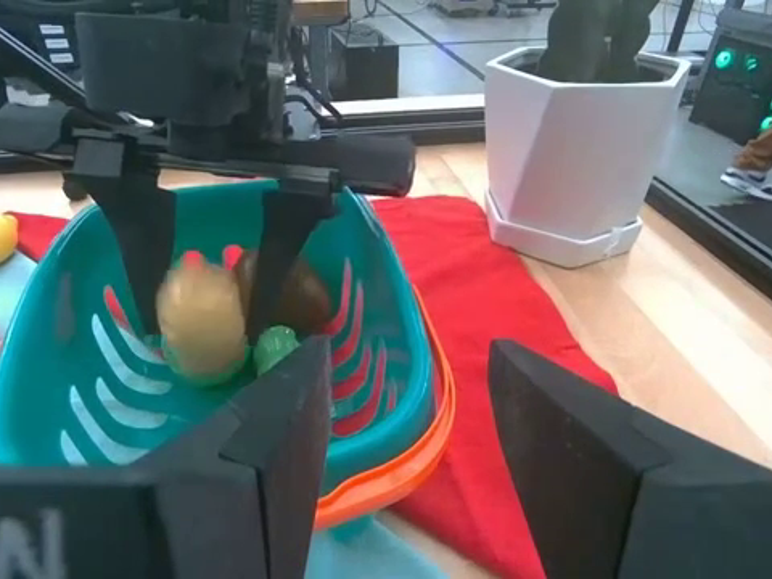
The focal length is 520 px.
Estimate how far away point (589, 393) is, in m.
0.084
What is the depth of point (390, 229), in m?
0.458
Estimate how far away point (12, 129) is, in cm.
22.8
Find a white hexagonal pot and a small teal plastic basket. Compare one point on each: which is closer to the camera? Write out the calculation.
White hexagonal pot: pixel (576, 135), depth ~ 35.5 cm
Small teal plastic basket: pixel (90, 402), depth ~ 25.7 cm
Compare the depths: 25.7 < 35.5
Closer: small teal plastic basket
